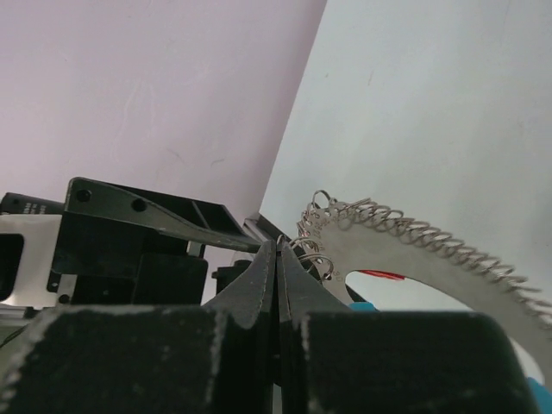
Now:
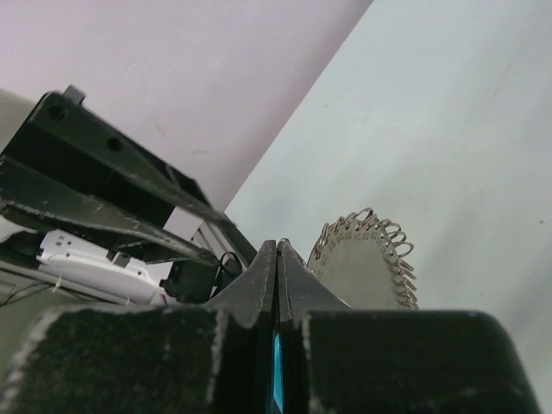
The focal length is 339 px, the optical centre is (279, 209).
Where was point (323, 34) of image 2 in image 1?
out of view
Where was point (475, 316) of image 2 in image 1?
on the gripper
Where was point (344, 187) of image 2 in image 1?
[368, 157]
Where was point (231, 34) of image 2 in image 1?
[211, 33]
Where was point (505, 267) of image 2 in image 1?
out of view
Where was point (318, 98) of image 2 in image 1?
[318, 68]
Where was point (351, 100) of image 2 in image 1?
[352, 59]
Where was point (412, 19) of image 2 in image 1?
out of view
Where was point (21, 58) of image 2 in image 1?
[30, 129]
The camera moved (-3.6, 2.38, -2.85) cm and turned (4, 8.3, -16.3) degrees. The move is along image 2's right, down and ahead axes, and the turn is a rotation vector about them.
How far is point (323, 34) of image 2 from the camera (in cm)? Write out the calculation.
In image 1: out of view, so can't triangulate
Estimated depth ≈ 80.5 cm
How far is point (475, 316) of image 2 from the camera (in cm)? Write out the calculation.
In image 1: it moves with the camera, so can't triangulate
Estimated depth ≈ 3.4 cm
